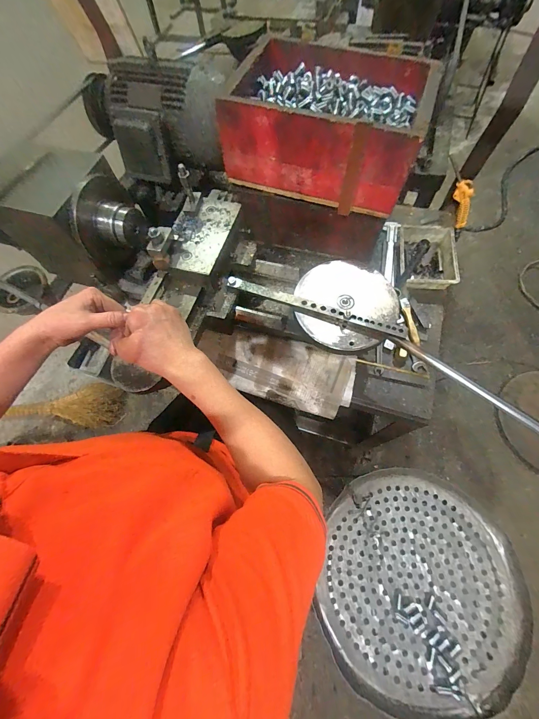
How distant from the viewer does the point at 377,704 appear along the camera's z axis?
50.2cm

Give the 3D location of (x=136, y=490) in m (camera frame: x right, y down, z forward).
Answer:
(-0.108, 0.107, 0.238)

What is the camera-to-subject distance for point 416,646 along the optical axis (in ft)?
1.77

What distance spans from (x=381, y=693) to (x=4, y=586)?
0.69 meters

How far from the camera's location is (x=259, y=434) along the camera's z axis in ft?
1.10

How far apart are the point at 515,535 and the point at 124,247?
1.60 metres

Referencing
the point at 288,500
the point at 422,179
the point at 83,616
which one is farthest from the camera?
the point at 422,179

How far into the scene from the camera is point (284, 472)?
321mm

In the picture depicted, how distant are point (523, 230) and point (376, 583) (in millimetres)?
2100

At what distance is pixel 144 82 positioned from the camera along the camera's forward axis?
2.103 feet

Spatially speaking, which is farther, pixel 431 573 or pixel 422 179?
pixel 422 179

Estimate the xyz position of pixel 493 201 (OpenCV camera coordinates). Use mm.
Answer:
(1383, -973, 1802)

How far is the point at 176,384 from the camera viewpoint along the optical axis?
13.62 inches

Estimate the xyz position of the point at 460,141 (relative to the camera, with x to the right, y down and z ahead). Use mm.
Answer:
(1328, -1513, 2029)

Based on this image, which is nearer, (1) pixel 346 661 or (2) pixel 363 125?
(2) pixel 363 125

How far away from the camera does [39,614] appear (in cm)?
14.2

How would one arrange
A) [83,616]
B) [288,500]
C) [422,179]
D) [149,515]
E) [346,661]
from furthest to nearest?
[422,179] > [346,661] > [288,500] > [149,515] > [83,616]

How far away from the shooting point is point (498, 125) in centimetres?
62.5

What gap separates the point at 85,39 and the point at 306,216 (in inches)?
34.50

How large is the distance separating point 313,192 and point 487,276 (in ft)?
4.90

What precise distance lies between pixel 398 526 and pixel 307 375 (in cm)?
37.1

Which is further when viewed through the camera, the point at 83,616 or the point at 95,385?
the point at 95,385

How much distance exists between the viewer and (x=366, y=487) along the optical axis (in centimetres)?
62.5
